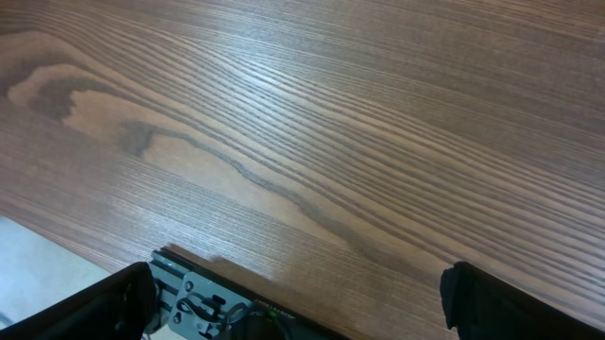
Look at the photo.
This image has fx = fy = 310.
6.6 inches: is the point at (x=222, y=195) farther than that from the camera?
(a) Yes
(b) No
a

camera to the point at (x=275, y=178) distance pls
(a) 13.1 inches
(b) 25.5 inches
a

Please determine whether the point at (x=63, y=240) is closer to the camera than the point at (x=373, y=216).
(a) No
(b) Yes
a

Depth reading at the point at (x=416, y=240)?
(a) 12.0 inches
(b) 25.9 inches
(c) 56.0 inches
a

